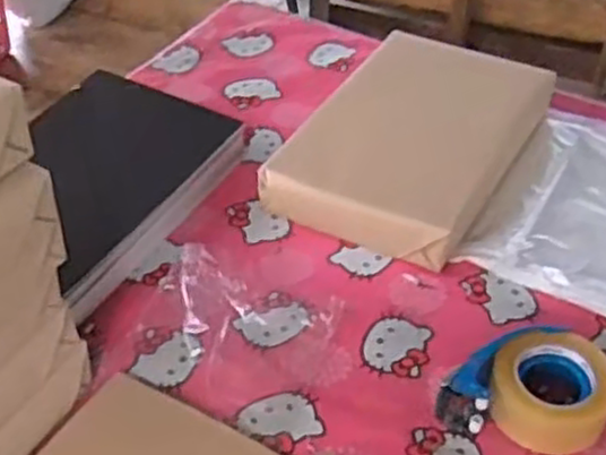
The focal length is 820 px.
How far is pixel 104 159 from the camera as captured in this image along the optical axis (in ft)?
3.642

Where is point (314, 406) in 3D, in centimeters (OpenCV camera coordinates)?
(1.2, 18.6, 84.9)

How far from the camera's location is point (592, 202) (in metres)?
1.044

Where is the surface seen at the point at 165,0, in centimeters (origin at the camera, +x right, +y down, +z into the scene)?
(-33.1, -54.7, 201.6)

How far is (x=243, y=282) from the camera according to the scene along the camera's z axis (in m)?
0.939

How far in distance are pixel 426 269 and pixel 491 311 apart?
0.303 feet

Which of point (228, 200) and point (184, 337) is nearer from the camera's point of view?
point (184, 337)

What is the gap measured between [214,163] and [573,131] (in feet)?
1.677

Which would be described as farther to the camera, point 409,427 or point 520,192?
point 520,192

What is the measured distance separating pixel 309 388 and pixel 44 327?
0.275 metres

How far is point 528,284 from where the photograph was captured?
37.53 inches

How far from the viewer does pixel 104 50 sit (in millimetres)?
2037

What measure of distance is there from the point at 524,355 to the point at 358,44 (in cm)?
67.0

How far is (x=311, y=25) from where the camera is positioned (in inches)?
53.38

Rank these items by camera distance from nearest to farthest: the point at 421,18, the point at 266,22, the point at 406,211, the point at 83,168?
the point at 406,211 < the point at 83,168 < the point at 266,22 < the point at 421,18

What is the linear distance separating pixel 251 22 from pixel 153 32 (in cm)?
73.6

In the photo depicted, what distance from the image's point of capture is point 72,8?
81.70 inches

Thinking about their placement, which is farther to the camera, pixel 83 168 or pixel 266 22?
pixel 266 22

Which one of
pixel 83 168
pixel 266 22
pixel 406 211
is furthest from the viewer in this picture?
pixel 266 22

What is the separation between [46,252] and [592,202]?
0.676 meters

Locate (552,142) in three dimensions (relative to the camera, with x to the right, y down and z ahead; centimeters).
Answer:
(34.8, -11.9, 114.6)

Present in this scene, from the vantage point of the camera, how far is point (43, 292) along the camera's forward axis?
74.7cm

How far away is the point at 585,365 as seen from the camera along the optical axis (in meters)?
0.826
